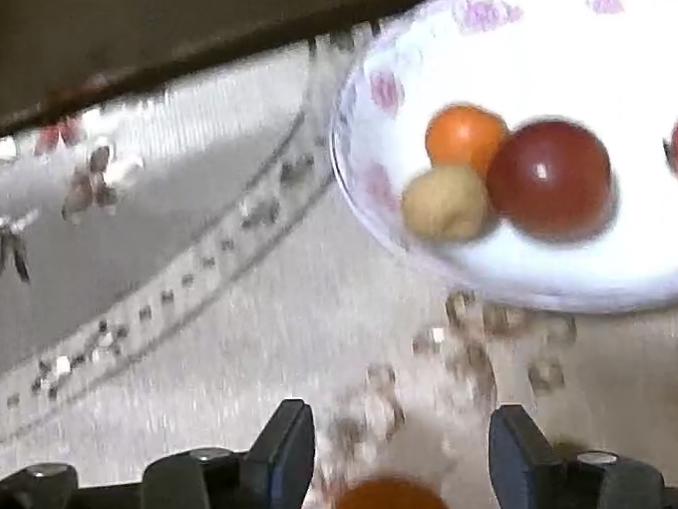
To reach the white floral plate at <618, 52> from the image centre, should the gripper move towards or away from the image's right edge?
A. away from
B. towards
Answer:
B
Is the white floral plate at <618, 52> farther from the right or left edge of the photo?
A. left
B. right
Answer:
A
